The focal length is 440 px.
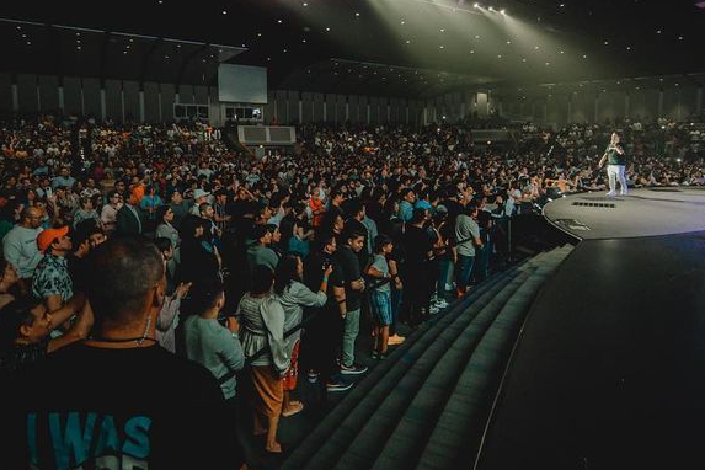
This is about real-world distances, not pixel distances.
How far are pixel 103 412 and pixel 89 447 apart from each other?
0.09 m

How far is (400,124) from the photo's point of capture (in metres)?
31.2

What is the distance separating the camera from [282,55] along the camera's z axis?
21284 millimetres

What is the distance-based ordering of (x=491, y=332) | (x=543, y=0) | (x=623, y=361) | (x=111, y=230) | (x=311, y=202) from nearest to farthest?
(x=623, y=361) < (x=491, y=332) < (x=111, y=230) < (x=311, y=202) < (x=543, y=0)

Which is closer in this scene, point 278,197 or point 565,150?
point 278,197

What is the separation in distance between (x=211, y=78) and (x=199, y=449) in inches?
964

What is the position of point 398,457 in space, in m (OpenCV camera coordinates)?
(0.22, 1.10, 2.44)

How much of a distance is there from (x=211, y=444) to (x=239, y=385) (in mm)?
3331

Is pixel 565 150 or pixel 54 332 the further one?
pixel 565 150

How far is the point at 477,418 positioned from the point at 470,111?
31.0 metres

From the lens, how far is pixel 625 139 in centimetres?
2316

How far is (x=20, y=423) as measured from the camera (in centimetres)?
115

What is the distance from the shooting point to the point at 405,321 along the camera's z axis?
19.0ft

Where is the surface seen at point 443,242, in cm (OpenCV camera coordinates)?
(111, 3, 566)

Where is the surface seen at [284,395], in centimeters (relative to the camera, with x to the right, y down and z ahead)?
(-58, 127, 384)

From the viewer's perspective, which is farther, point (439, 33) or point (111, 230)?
point (439, 33)

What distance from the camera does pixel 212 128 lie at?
923 inches

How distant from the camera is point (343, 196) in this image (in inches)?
284

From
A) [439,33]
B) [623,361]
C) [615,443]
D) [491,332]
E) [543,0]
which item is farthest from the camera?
[439,33]

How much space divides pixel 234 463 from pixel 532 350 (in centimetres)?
208

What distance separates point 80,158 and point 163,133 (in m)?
4.56

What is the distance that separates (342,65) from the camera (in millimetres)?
23386

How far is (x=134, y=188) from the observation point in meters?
7.28
